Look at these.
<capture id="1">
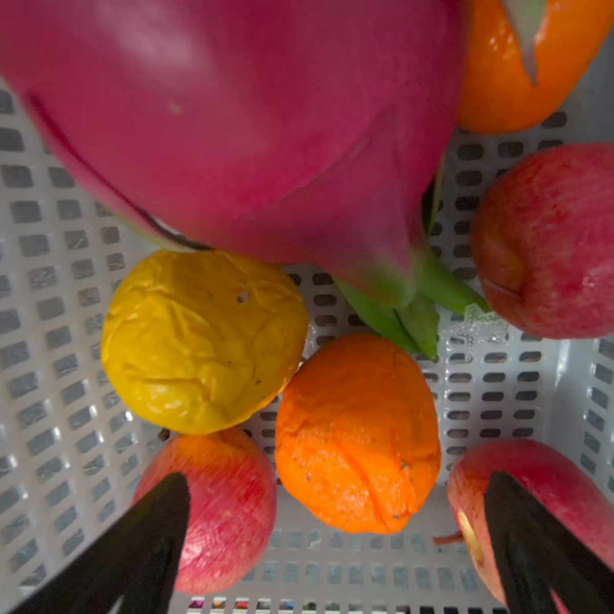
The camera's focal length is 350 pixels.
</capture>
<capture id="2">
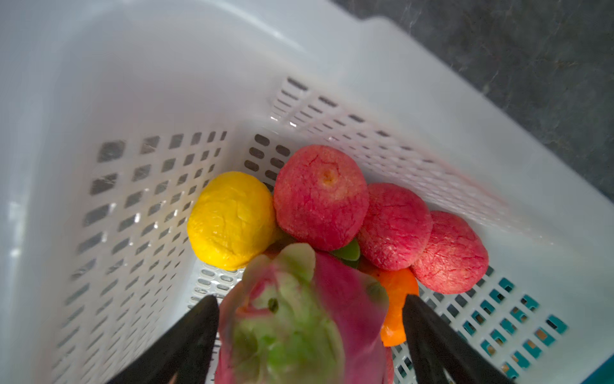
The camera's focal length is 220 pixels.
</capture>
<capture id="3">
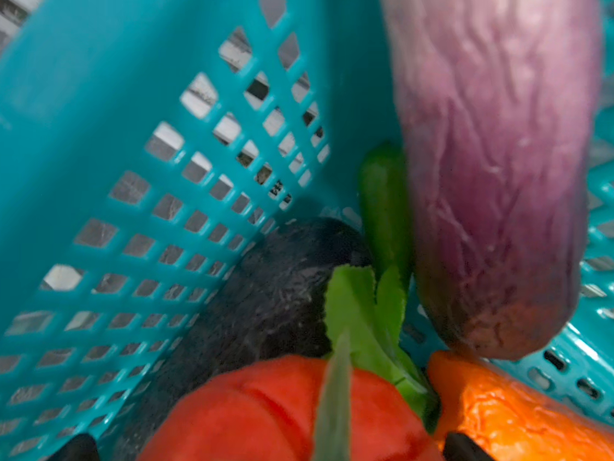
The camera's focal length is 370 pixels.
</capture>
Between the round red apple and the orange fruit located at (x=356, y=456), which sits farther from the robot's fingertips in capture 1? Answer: the round red apple
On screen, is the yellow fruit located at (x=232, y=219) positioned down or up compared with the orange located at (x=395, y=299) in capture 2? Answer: up
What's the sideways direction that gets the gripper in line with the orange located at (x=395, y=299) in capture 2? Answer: right
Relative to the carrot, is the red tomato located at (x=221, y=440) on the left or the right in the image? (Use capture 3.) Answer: left
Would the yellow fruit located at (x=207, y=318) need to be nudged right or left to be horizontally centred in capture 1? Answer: right
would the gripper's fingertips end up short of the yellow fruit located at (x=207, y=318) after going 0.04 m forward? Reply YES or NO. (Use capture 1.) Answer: NO
